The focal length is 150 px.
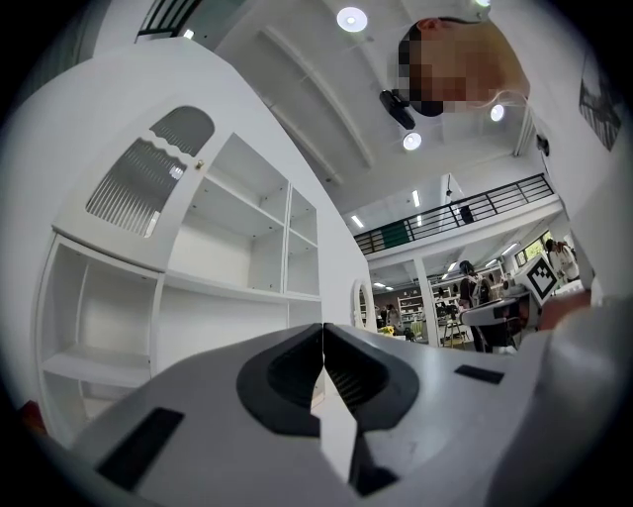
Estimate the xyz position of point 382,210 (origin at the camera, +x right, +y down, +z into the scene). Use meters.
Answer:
(2.484, -1.657, 5.574)

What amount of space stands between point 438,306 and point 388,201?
4.014 metres

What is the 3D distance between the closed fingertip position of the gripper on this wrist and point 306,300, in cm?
62.8

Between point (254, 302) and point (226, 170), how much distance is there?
0.735m

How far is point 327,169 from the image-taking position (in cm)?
524.5

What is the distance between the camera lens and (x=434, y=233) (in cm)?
379.1

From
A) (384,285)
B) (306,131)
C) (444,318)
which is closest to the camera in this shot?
(444,318)

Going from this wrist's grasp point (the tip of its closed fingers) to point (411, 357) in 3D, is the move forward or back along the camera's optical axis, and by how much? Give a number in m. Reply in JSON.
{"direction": "back", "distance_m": 0.059}

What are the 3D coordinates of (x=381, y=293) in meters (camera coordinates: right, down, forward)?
(2.814, 1.912, 6.423)

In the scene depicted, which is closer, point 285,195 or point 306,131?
point 285,195

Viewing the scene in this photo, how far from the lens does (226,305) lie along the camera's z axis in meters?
0.591

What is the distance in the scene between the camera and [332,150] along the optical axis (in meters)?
4.704

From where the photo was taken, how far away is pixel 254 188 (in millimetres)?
835

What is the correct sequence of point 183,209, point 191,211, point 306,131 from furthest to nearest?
point 306,131, point 191,211, point 183,209

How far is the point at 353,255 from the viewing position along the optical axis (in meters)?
2.200

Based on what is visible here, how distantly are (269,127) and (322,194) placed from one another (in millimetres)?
1023

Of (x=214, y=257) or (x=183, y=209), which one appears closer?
(x=183, y=209)

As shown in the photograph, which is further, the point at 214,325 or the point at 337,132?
the point at 337,132

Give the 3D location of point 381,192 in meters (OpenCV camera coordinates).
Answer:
(2.233, -2.164, 4.997)

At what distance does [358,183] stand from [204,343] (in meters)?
6.200

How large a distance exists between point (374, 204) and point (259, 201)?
17.856 feet

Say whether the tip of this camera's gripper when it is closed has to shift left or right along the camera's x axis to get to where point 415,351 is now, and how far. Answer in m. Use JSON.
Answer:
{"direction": "right", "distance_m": 0.036}

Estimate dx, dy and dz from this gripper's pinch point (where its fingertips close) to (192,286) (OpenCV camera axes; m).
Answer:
(-0.402, 0.054, 0.263)

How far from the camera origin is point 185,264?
471mm

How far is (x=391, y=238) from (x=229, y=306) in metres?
4.736

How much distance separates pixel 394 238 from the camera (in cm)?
440.4

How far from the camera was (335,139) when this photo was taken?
4348 millimetres
